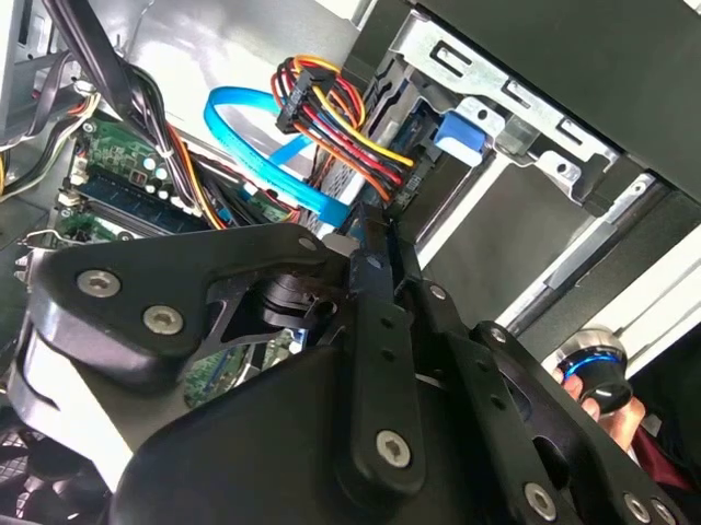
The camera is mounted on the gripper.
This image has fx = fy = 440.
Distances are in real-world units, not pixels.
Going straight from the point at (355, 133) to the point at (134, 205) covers 8.0 in.
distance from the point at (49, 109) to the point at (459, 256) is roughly 9.5 in
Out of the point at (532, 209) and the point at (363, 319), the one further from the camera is the point at (532, 209).
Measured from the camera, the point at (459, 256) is 11.0 in away.
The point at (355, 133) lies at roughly 6.0 in from the camera.
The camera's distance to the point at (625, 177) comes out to 5.6 in.
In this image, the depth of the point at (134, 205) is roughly 11.5 in.
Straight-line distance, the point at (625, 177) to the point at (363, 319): 4.4 in.
